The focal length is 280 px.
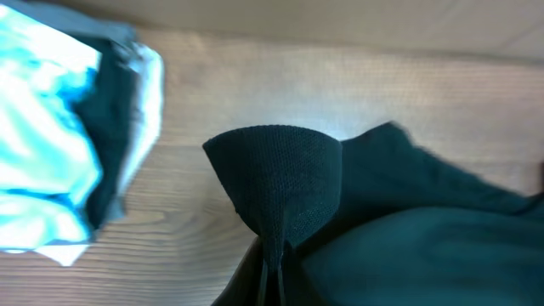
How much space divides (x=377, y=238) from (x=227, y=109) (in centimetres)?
25.3

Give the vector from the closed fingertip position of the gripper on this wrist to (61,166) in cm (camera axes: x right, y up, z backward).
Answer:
(-17.6, 2.3, -13.4)

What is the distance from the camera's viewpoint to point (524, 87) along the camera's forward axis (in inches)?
16.57

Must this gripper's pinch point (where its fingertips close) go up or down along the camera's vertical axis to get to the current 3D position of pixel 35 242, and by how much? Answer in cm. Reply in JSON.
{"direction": "down", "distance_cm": 4.5}

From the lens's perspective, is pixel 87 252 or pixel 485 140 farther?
pixel 485 140

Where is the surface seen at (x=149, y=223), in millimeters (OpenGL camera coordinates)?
(-157, -89, -349)

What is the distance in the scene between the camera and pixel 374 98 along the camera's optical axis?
0.40 meters

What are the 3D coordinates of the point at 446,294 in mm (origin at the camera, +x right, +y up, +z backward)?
(203, -165, -319)

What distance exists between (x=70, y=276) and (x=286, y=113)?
0.34m

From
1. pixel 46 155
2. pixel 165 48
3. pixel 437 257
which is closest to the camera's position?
pixel 46 155

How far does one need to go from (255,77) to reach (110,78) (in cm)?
18.4

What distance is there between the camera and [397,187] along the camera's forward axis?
0.34m

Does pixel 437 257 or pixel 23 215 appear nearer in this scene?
pixel 23 215

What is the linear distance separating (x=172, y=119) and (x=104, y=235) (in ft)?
0.56

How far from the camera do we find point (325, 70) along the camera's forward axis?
0.40 meters

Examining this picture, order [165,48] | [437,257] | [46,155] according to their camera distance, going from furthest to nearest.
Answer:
[165,48] → [437,257] → [46,155]

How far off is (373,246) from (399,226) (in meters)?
0.04

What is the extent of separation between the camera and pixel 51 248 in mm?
327

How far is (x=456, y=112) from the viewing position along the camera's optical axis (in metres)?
0.41

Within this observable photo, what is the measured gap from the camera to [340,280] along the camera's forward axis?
0.31m

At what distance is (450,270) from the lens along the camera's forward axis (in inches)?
12.76

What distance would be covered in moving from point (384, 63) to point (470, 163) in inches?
7.53

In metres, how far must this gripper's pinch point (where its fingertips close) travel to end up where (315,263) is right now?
0.24

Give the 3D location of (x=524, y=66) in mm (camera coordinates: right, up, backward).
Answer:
(392, 136, -427)

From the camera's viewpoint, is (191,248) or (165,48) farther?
(165,48)

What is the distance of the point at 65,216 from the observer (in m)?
0.24

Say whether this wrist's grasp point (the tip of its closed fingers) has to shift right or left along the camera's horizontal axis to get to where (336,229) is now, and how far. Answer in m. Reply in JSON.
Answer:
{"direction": "right", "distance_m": 0.077}
